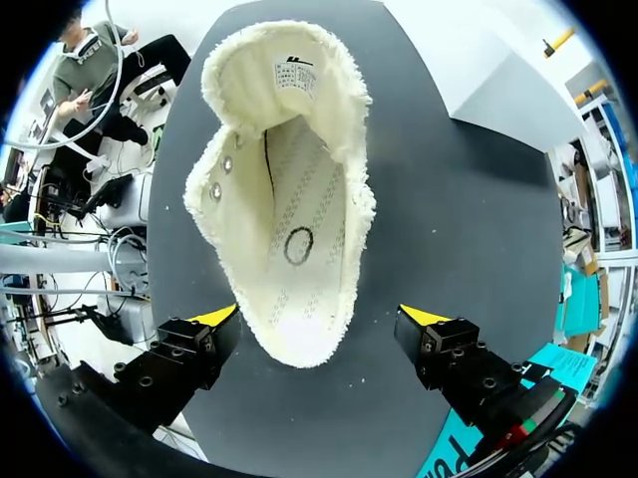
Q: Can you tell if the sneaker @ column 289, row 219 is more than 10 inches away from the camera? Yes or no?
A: no
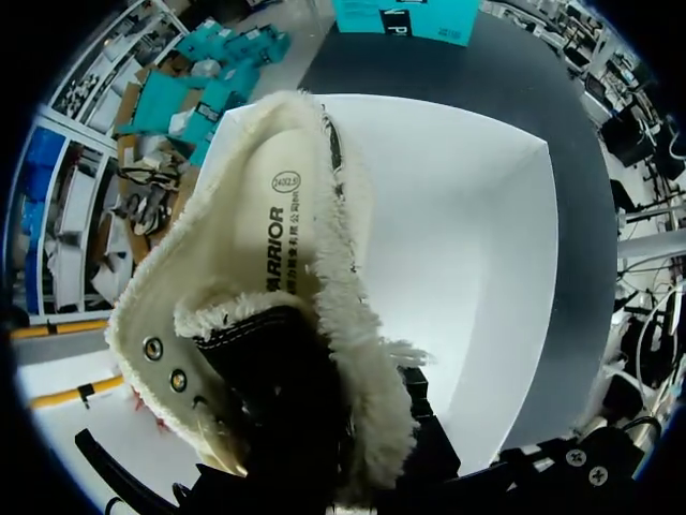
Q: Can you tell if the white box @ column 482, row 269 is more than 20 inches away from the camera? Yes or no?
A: no
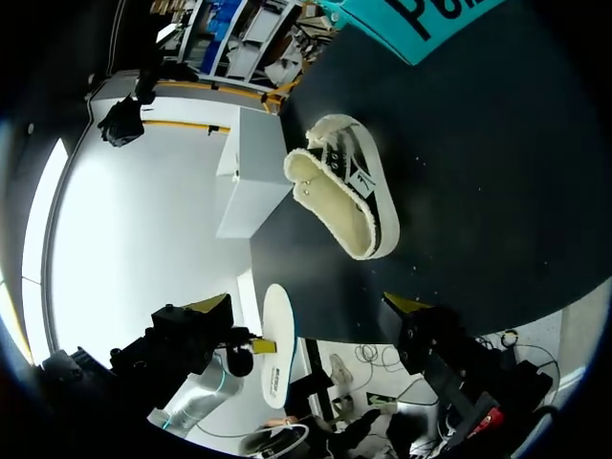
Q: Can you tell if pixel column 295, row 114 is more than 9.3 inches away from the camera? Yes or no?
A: yes
